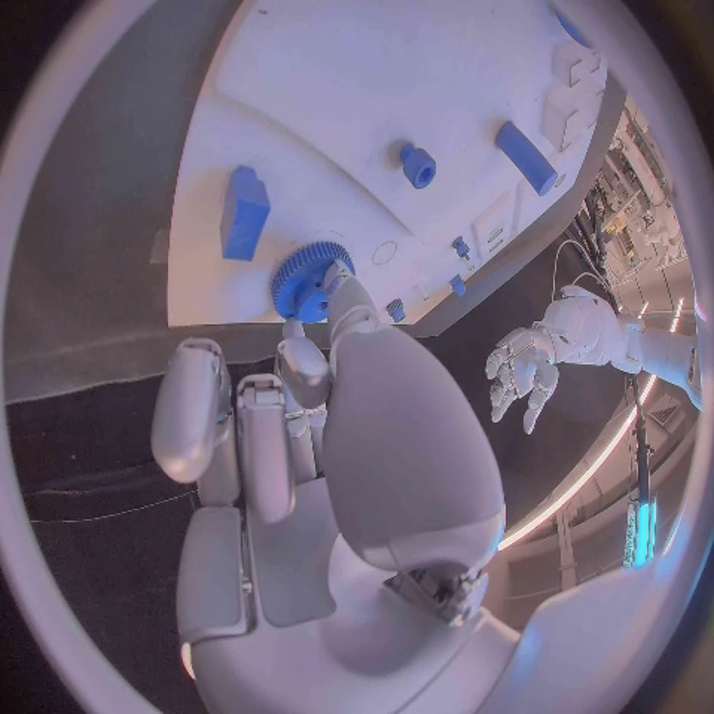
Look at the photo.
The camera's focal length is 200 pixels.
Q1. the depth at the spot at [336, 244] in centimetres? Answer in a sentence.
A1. From where the picture was taken, the spot at [336, 244] is about 12.1 centimetres away.

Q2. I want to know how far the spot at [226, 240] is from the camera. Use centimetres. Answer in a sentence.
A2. The estimated depth of the spot at [226, 240] from the camera is 5.8 centimetres.

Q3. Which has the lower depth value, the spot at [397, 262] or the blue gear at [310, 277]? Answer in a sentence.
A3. Of the spot at [397, 262] and the blue gear at [310, 277], the lower depth value goes to the blue gear at [310, 277].

